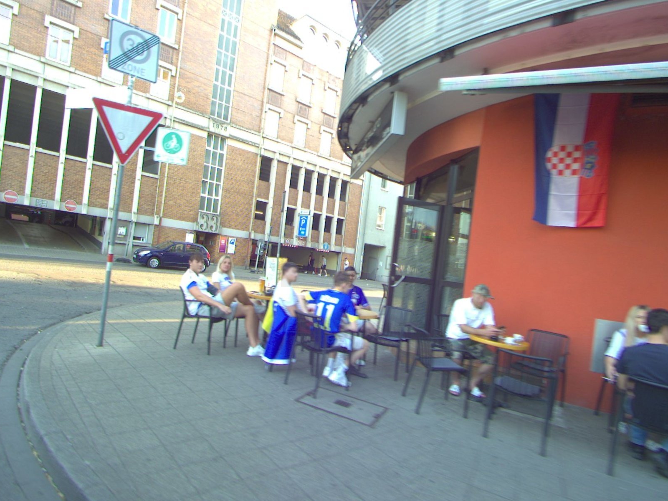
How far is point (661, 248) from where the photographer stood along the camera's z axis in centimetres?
485

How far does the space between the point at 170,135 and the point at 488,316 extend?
14.6 feet

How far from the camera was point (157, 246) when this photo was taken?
22.0 metres

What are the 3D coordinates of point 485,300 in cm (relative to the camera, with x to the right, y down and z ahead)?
(175, 56, 487)

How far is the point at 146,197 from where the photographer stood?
24300 millimetres

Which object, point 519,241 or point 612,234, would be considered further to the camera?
point 519,241

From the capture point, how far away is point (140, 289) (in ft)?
37.0

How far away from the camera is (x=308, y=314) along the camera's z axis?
4.73m

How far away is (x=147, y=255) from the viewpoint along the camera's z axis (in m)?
20.4

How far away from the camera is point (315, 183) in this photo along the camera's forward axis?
32.7 m

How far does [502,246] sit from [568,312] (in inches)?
44.8

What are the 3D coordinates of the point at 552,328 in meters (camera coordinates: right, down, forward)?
(2.70, 0.94, 5.27)

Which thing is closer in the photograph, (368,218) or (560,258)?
(560,258)

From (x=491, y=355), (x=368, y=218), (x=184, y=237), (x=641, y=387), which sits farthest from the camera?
(x=368, y=218)

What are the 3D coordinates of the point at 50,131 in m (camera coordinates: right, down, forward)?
(-21.20, -8.56, 29.85)

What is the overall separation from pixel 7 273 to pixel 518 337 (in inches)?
477

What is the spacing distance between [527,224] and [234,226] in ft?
80.6

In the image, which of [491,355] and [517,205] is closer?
[491,355]

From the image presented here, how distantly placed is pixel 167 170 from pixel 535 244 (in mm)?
23542

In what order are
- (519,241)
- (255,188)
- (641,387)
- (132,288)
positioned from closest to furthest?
(641,387) → (519,241) → (132,288) → (255,188)

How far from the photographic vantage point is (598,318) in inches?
198

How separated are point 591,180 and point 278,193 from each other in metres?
26.9

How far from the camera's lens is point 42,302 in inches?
300
